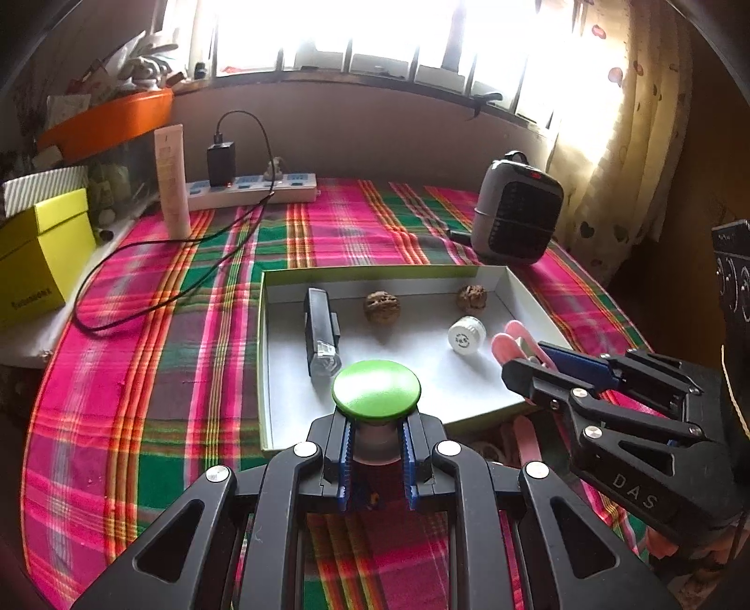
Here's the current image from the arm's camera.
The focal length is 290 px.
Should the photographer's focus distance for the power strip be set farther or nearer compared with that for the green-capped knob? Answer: farther
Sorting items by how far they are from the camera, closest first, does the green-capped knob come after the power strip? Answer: no
